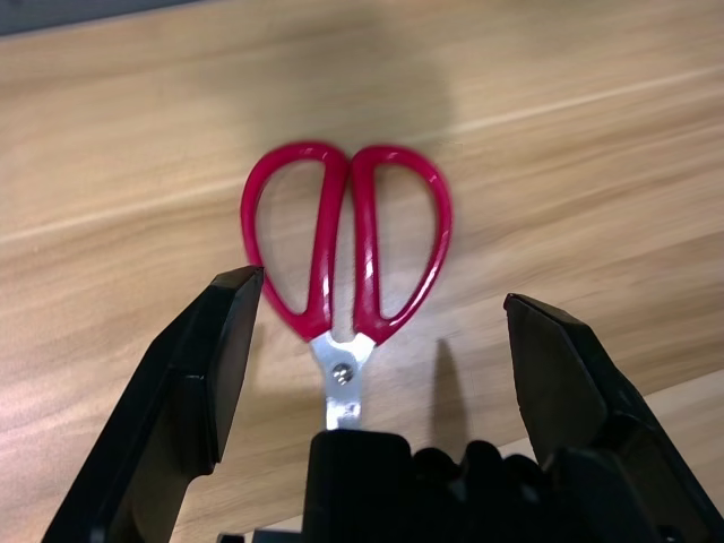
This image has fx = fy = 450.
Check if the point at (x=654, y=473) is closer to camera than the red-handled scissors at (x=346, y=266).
Yep.
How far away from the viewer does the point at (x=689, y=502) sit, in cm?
Around 6.6 cm.
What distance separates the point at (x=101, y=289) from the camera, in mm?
Around 208 mm.
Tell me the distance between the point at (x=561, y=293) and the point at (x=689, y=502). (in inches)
Around 5.5 in.
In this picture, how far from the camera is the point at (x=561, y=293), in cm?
Around 19.8 cm.
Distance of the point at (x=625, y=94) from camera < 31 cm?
Yep.
